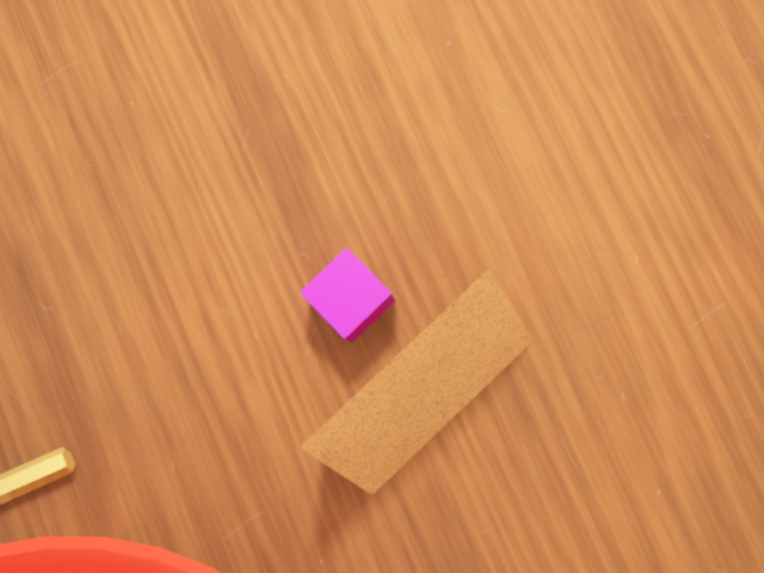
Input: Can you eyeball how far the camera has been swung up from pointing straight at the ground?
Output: 9 degrees.
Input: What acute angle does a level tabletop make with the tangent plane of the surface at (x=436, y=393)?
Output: 62 degrees.
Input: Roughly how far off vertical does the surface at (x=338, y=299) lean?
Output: 90 degrees.
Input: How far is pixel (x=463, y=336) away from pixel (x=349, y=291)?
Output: 39 mm.
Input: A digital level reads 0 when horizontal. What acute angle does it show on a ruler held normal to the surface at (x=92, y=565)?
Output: 28 degrees.
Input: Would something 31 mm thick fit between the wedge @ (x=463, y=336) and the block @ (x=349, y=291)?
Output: No.
